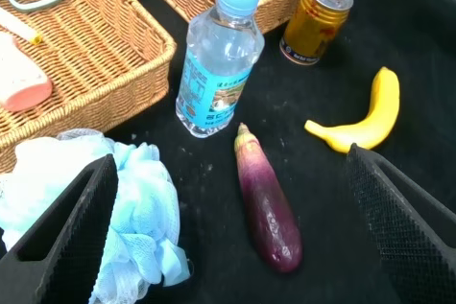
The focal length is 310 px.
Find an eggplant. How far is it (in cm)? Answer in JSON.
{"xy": [270, 210], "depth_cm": 29.6}
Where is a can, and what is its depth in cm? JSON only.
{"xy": [313, 34], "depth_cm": 40.9}
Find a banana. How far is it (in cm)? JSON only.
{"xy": [383, 110], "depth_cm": 39.7}
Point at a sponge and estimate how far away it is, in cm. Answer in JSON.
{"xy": [135, 229], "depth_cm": 21.1}
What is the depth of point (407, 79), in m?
0.480
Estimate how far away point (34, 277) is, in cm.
7.4
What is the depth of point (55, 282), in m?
0.078
